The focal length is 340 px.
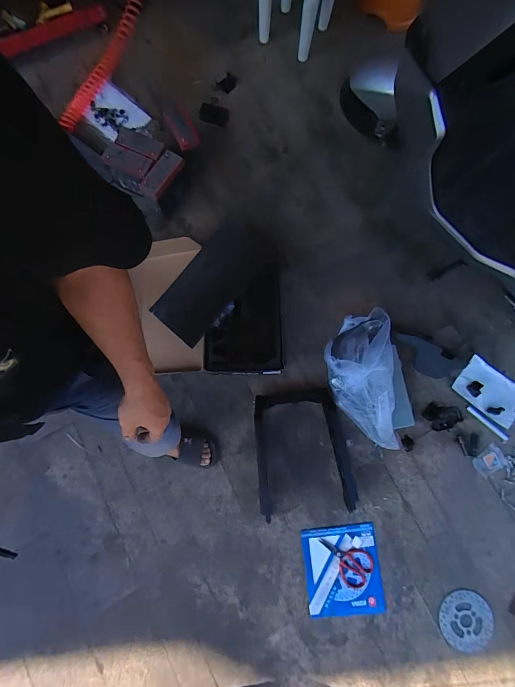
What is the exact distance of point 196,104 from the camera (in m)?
1.339

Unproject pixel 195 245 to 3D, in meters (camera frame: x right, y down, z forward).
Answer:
(-0.217, -0.343, 1.195)

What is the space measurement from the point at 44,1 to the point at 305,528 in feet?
6.752

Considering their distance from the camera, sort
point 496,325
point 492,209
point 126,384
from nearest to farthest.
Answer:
point 126,384, point 492,209, point 496,325

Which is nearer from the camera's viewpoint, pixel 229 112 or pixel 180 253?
pixel 180 253

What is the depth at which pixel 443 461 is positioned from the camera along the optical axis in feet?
3.812

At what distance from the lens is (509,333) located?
1.289 meters

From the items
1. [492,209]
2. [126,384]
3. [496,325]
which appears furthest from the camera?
[496,325]

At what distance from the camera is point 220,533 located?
3.598 ft

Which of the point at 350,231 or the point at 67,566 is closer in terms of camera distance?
the point at 67,566

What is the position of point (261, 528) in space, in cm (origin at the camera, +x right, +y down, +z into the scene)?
(1.3, 60.3, 110.6)

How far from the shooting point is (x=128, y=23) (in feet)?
4.463

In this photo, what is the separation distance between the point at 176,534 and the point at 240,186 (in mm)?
1286

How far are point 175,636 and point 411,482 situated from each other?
89.1 centimetres

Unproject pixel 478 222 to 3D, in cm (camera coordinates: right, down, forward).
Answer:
(70.4, -38.6, 108.5)

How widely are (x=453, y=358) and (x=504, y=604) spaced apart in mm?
781

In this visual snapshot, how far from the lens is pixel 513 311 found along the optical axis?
4.123 ft

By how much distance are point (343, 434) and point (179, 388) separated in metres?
0.589

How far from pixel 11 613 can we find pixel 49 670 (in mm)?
202

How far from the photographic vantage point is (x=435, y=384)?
1.217m

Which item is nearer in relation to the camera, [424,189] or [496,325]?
[424,189]

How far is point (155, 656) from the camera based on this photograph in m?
1.035

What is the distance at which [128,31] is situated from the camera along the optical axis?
140.3cm
